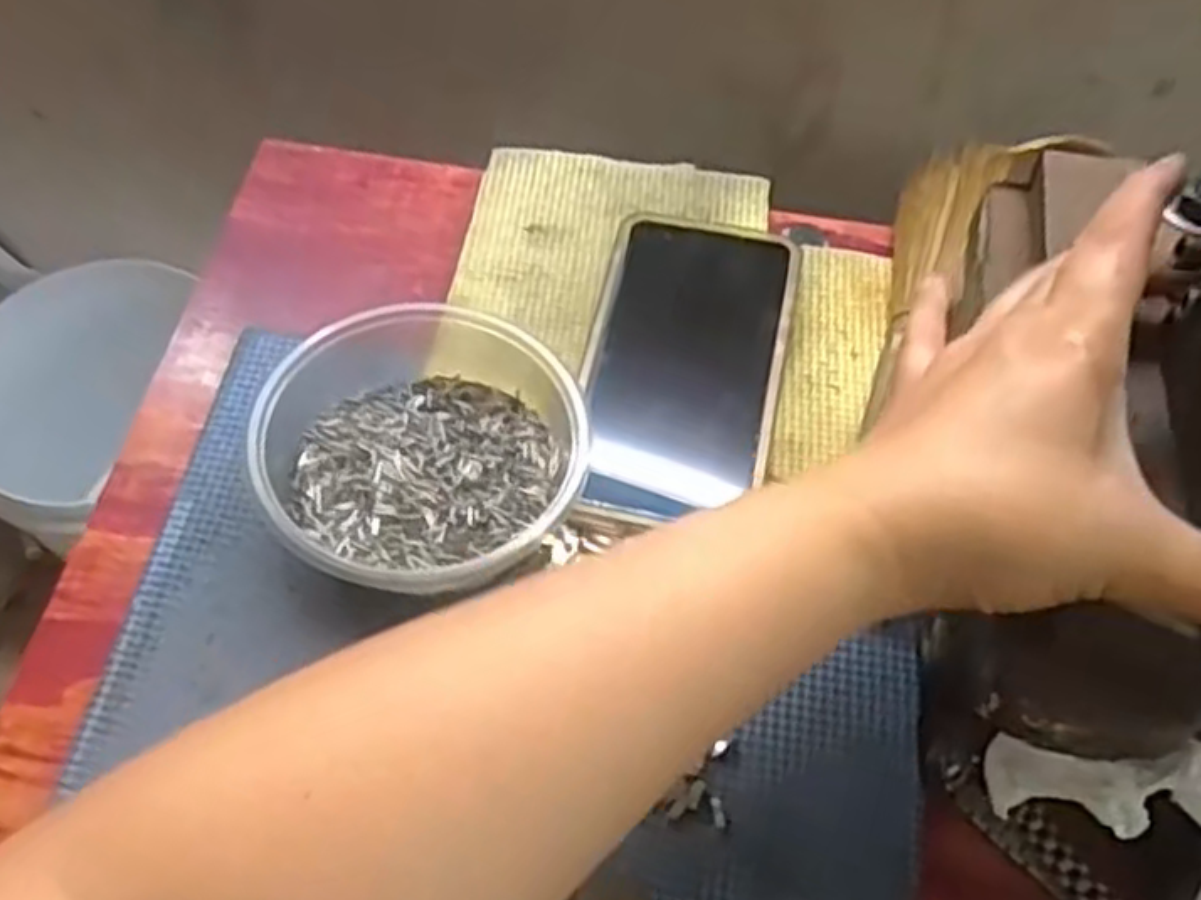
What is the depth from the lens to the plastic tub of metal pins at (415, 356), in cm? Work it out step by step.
Edge pixels: (245, 448), (587, 448)
Real span across the line of sight ≈ 12.6 cm
Span in pixels = 587 - 245 = 342 px
Focal length ≈ 1070 px
Depth = focal length * real span / span in pixels = 1070 * 12.6 / 342 = 39.4 cm
